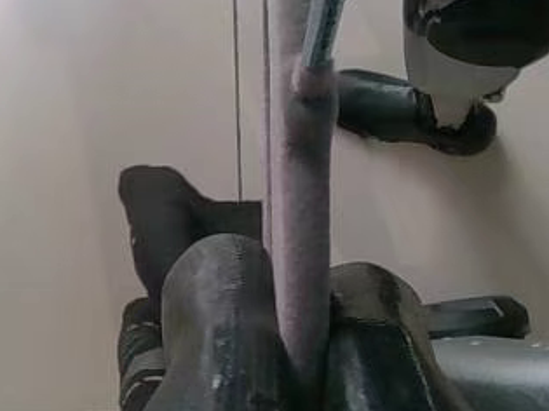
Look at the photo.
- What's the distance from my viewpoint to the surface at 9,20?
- 73.8 centimetres
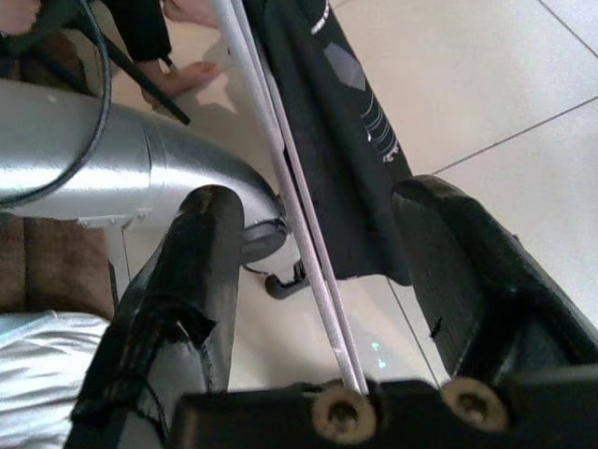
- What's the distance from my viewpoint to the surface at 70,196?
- 24.1 centimetres
